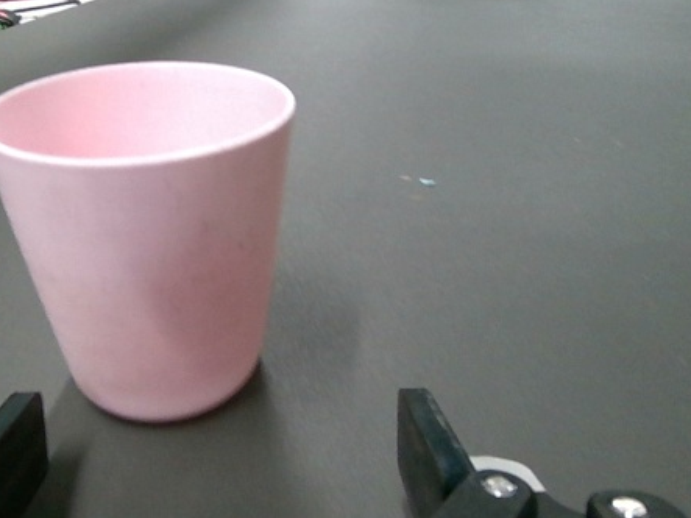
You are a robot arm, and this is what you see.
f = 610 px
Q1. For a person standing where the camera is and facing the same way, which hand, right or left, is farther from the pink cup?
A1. right

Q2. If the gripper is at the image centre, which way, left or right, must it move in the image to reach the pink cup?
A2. left

